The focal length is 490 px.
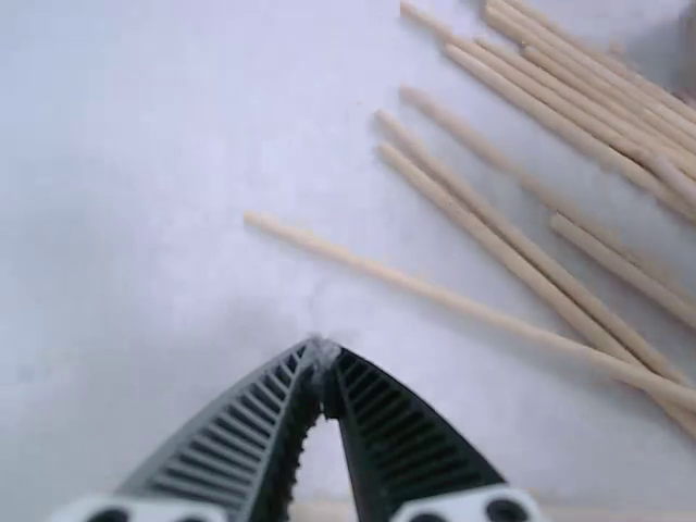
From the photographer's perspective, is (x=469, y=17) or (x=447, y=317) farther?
(x=469, y=17)

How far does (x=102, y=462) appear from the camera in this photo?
0.476 ft

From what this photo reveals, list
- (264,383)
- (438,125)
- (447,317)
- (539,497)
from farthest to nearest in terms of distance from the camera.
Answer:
1. (438,125)
2. (447,317)
3. (539,497)
4. (264,383)

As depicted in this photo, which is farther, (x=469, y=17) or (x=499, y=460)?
(x=469, y=17)

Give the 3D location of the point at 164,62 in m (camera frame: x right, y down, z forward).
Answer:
(-0.075, -0.081, 0.201)

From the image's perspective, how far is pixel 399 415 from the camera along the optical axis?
10.0 cm

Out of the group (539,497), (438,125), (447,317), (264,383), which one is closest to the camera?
(264,383)

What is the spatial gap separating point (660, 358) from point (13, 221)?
22.0 cm

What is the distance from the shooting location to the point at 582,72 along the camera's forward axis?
189 millimetres

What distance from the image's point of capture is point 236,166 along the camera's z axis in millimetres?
182

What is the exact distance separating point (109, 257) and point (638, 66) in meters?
0.213

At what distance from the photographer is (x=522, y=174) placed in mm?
177

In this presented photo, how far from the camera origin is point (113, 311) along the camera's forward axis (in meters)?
0.162

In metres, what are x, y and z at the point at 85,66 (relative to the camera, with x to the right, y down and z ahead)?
(-0.108, -0.079, 0.202)

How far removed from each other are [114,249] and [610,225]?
6.72 inches

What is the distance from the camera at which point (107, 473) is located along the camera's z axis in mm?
144

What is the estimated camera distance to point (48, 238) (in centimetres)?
17.3

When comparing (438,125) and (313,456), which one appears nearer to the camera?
(313,456)

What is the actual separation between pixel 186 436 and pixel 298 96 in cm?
14.1

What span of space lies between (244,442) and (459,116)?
5.68 inches

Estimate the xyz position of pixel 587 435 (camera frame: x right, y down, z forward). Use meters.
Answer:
(0.069, 0.050, 0.141)

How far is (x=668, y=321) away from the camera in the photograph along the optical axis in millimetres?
156

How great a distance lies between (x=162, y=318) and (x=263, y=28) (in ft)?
0.418
